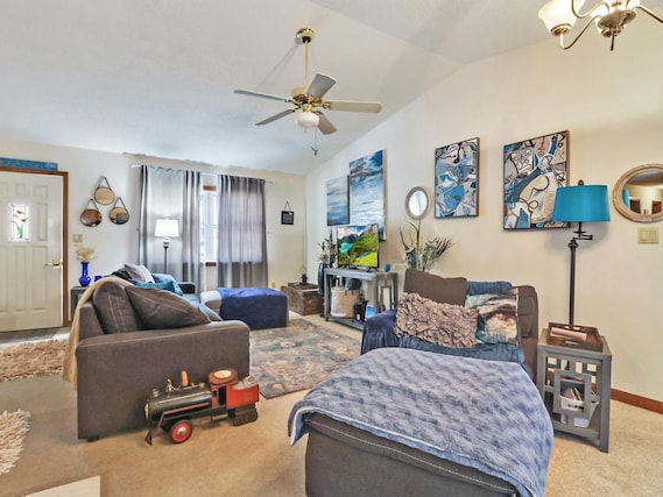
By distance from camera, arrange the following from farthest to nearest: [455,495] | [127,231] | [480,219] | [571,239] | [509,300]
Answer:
[127,231] → [480,219] → [571,239] → [509,300] → [455,495]

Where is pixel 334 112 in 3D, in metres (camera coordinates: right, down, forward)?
(0.04, -1.71, 4.27)

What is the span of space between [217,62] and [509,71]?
8.95 feet

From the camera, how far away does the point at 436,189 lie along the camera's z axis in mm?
3950

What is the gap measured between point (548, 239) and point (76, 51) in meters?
4.34

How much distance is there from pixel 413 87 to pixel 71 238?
4765mm

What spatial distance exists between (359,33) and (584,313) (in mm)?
3011

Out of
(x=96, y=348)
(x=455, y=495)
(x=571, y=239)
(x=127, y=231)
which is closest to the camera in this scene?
(x=455, y=495)

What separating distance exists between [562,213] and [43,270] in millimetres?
5783

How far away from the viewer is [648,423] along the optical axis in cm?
230

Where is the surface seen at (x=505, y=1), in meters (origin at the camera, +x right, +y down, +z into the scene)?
(1.25, -1.79, 2.50)

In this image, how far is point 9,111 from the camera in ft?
11.6

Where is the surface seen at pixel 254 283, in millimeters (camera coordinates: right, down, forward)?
(-1329, 602, 5802)

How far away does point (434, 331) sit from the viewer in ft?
8.05

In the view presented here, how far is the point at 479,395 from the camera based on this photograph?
1451 millimetres

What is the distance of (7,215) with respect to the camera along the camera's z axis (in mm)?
4141

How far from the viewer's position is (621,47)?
8.49ft

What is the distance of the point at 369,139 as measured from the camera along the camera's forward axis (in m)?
4.85

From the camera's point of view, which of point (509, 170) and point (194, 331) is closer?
point (194, 331)

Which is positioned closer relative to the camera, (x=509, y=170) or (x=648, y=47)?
(x=648, y=47)

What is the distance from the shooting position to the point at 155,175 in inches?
196

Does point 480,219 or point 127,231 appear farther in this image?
point 127,231

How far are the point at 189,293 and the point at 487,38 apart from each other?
4.45 m
